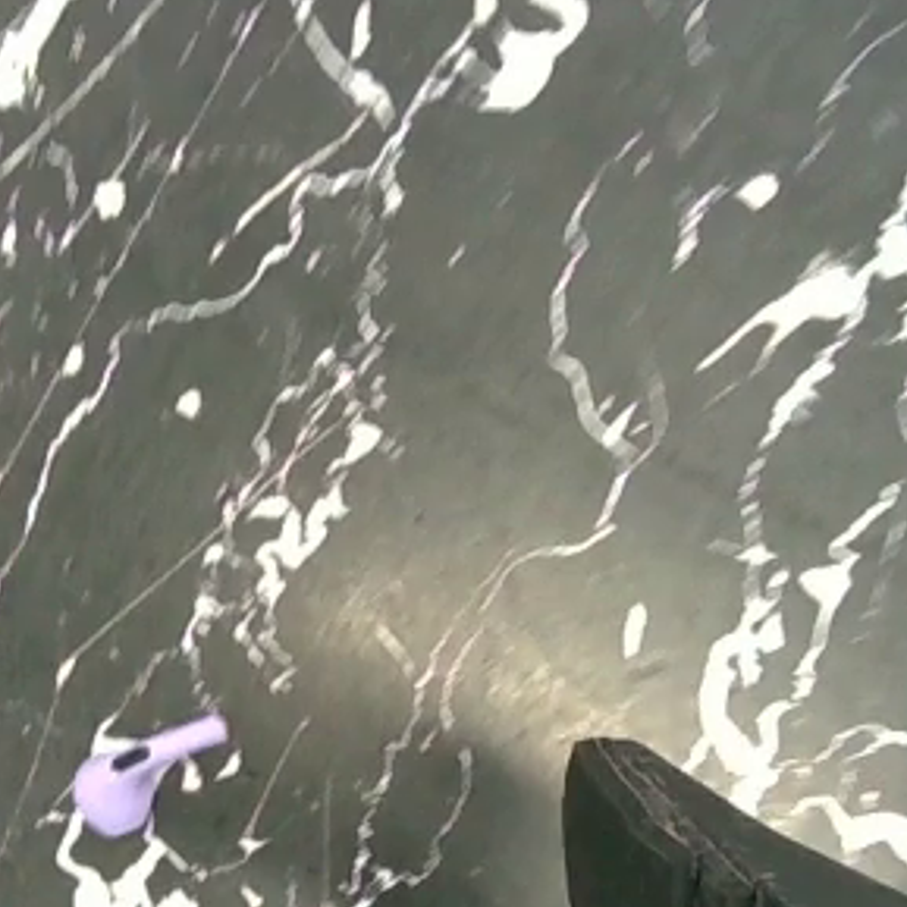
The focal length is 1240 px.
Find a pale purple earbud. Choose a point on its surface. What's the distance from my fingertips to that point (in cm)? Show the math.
Where the fingertips would meet: at (274, 760), depth ≈ 14.9 cm
Pale purple earbud: at (111, 783), depth ≈ 23.8 cm
Forward = object depth - fingertip depth = 23.8 - 14.9 = 8.9 cm
Right of the fingertips ≈ -3.6 cm
Down from the fingertips ≈ 1.4 cm
Total distance = √(forward² + right² + down²) = √(8.9² + (-3.6)² + 1.4²) = 9.7 cm
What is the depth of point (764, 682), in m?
0.245
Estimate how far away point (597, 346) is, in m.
0.253
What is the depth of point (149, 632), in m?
0.254
